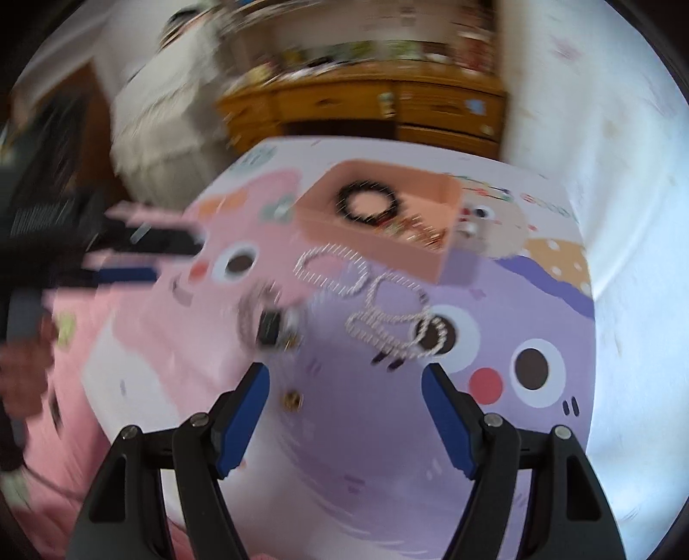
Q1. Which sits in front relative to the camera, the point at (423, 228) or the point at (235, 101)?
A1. the point at (423, 228)

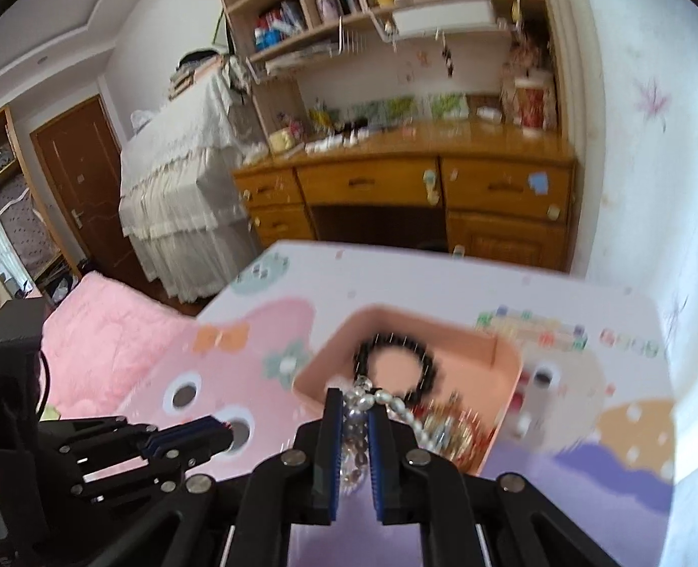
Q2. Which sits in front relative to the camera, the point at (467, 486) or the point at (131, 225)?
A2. the point at (467, 486)

